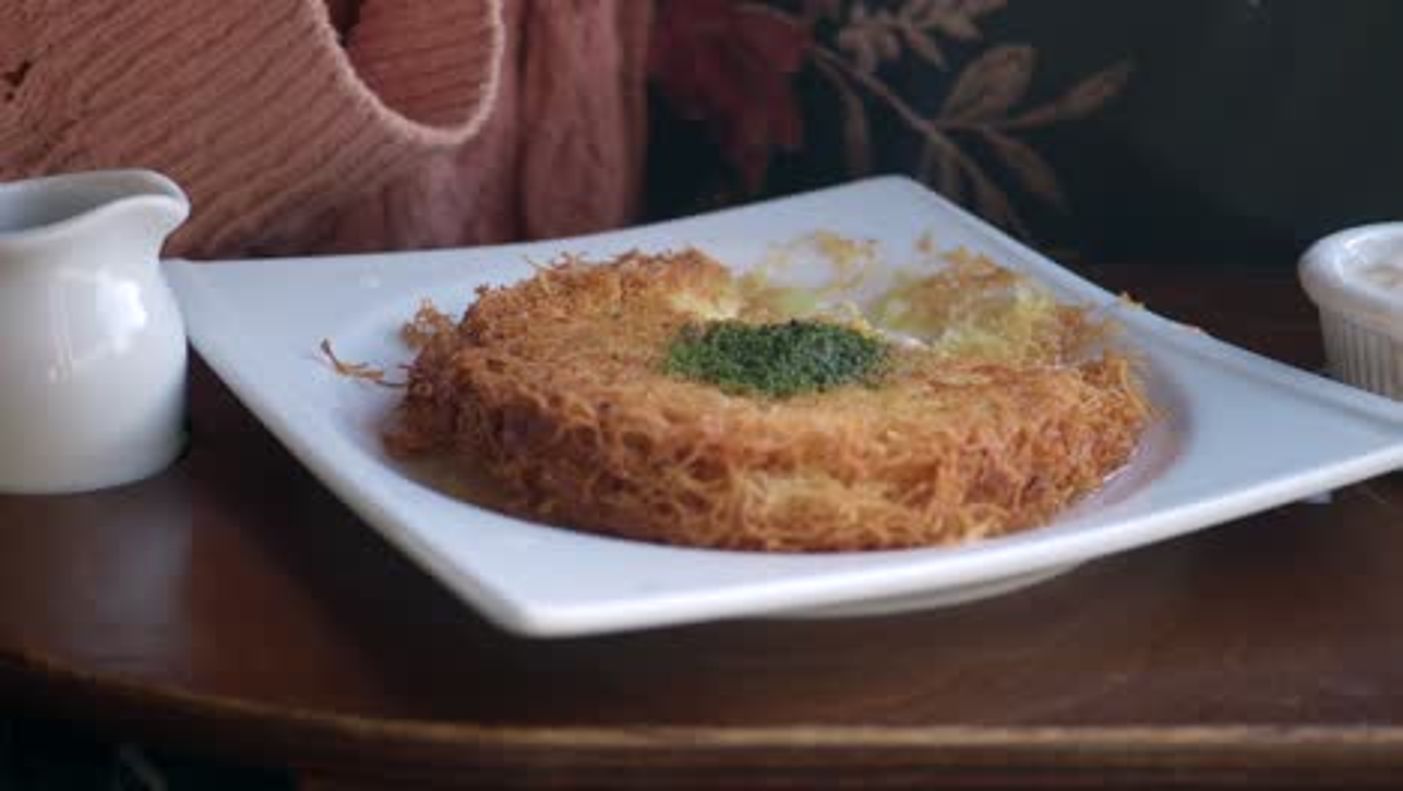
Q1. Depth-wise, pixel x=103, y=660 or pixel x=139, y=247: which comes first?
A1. pixel x=103, y=660

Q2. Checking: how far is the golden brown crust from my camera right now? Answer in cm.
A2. 63.3

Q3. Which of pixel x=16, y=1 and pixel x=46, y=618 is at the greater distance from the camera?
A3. pixel x=16, y=1

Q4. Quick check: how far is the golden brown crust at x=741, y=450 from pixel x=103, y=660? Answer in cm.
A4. 13.5

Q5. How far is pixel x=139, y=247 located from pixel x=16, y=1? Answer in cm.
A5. 10.8

